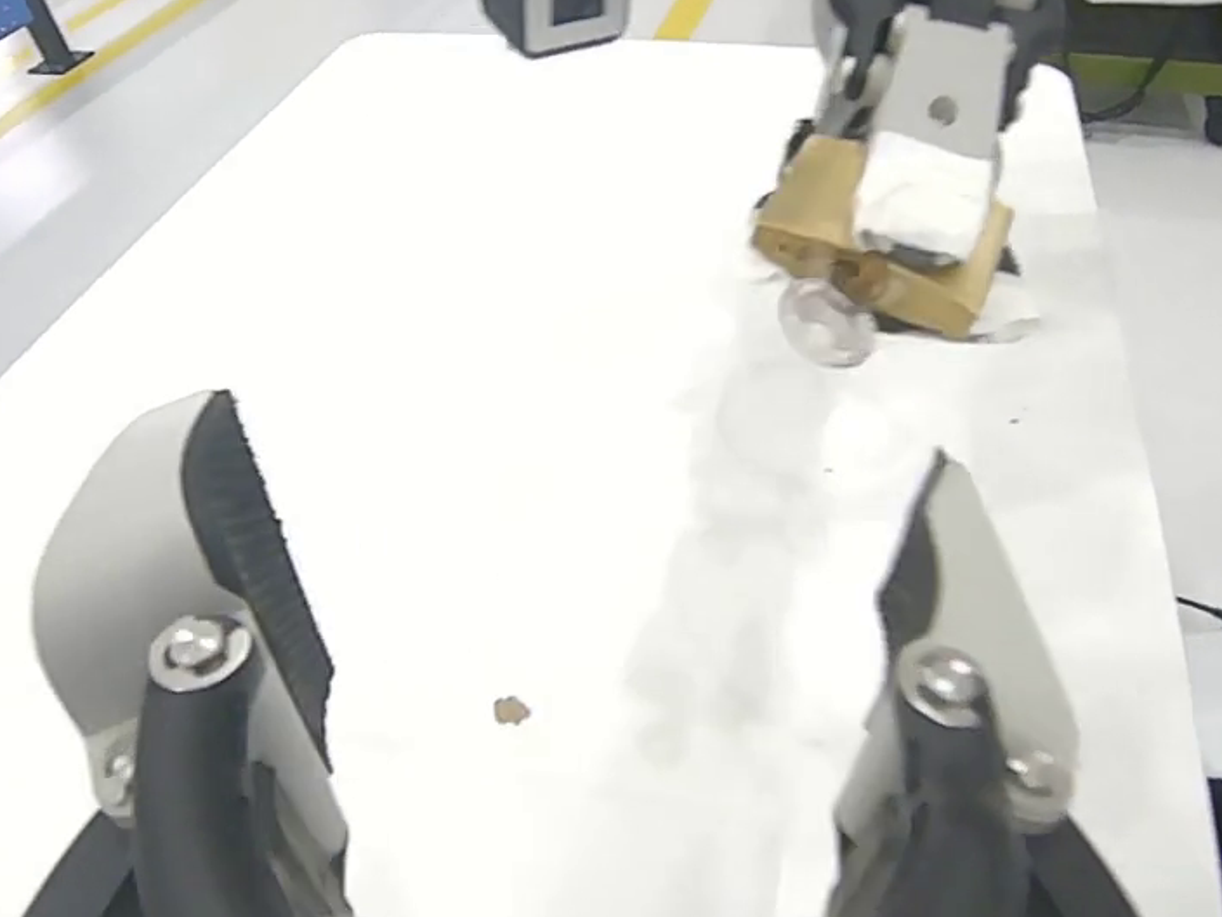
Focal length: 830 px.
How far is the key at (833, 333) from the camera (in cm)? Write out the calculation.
Actual span ≈ 2.0 cm
Endpoints: (783, 294), (866, 359)
Apparent span = sqrt((866 - 783)^2 + (359 - 294)^2) = 105 px
Distance = focal length * actual span / apparent span = 830 * 2.0 / 105 = 15.8 cm
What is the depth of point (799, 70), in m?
0.624
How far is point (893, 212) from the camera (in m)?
0.145
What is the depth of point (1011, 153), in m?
0.533
